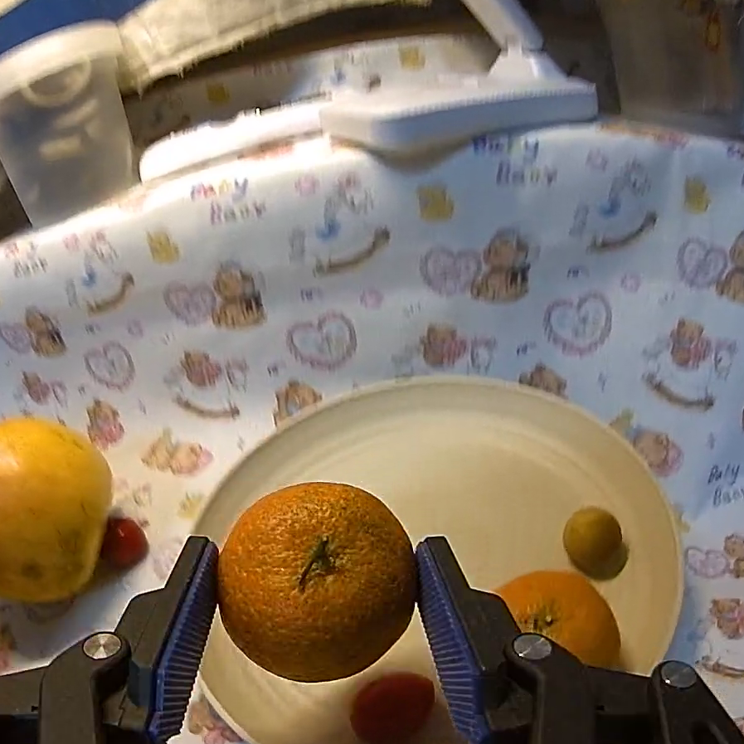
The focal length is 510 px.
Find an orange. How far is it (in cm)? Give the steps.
Location: (318, 574)
Edges: (217, 582), (415, 582)
Size in the image = 415 − 217 = 198 px
Real size ≈ 4.4 cm
Depth = focal length × real size ÷ size in the image = 510 × 4.4 ÷ 198 = 11.3 cm
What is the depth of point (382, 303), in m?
0.242
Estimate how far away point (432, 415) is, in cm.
25.0
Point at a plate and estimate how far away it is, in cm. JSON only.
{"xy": [489, 465], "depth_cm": 22.3}
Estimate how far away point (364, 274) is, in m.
0.234
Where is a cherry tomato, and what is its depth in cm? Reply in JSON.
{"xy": [125, 547], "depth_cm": 22.6}
